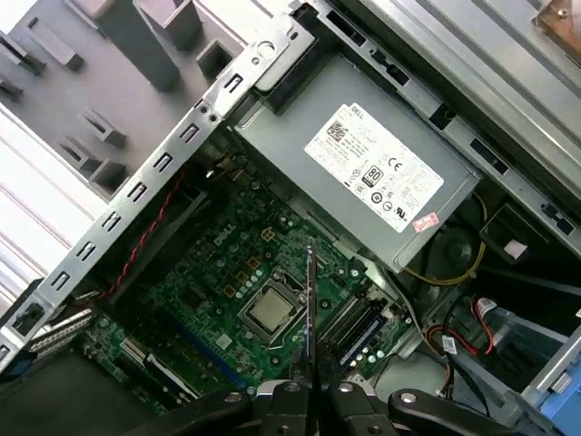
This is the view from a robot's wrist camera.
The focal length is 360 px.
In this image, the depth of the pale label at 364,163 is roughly 21.8 cm.
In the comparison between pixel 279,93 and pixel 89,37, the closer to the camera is pixel 279,93.
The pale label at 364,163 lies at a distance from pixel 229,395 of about 15.4 cm.
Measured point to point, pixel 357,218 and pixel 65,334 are 27.5 cm apart.
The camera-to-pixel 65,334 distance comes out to 31.3 cm.
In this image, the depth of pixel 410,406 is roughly 10.3 cm.
